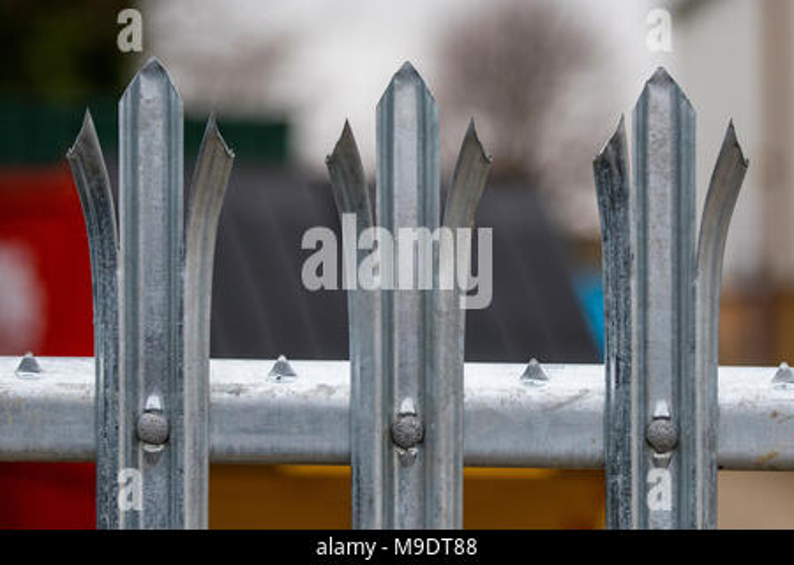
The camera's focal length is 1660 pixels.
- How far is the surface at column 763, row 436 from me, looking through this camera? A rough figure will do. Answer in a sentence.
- That's 1001 mm.
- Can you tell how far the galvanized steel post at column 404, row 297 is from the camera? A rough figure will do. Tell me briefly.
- Somewhere near 998 mm.
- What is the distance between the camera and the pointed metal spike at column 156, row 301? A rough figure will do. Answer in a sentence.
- The pointed metal spike at column 156, row 301 sits about 997 mm away.
